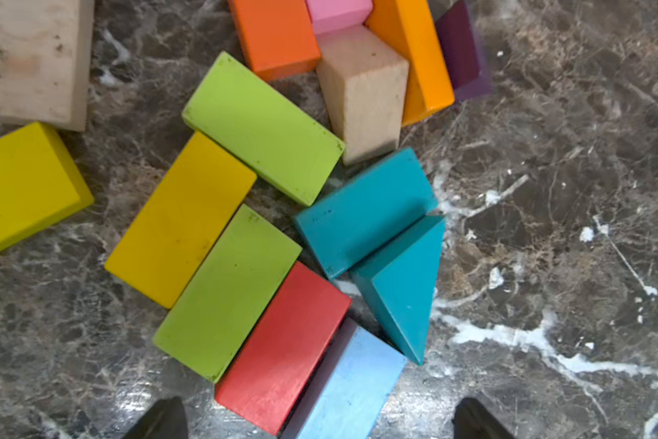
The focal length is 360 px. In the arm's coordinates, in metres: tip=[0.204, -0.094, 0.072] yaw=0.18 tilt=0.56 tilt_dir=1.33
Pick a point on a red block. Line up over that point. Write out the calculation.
Red block: at (285, 350)
Going straight down, the gripper lands at: (285, 354)
Offset right in the image ≈ 0.000 m
Offset up in the image ≈ 0.001 m
Image right, in the arm's axes = (cos(yaw), sin(yaw)) = (cos(0.18), sin(0.18)) = (0.984, 0.179)
Image up, in the arm's axes = (-sin(yaw), cos(yaw)) = (-0.179, 0.984)
Move = offset right * image right + offset up * image up = 0.000 * (0.984, 0.179) + 0.001 * (-0.179, 0.984) = (0.000, 0.001) m
Goal = tip + move = (0.204, -0.094) + (0.000, 0.001) = (0.204, -0.093) m
Distance to move = sqrt(0.000^2 + 0.001^2) = 0.001 m
Lined up already (within 0.02 m)? 0.001 < 0.02, so yes
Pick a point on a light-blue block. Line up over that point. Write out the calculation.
Light-blue block: at (342, 409)
Going straight down, the gripper lands at: (285, 354)
Offset right in the image ≈ 0.025 m
Offset up in the image ≈ -0.025 m
Image right, in the arm's axes = (cos(yaw), sin(yaw)) = (cos(0.18), sin(0.18)) = (0.984, 0.179)
Image up, in the arm's axes = (-sin(yaw), cos(yaw)) = (-0.179, 0.984)
Move = offset right * image right + offset up * image up = 0.025 * (0.984, 0.179) + (-0.025) * (-0.179, 0.984) = (0.029, -0.020) m
Goal = tip + move = (0.204, -0.094) + (0.029, -0.020) = (0.233, -0.114) m
Distance to move = sqrt(0.029^2 + (-0.020)^2) = 0.035 m
Lined up already (within 0.02 m)? 0.035 >= 0.02, so no
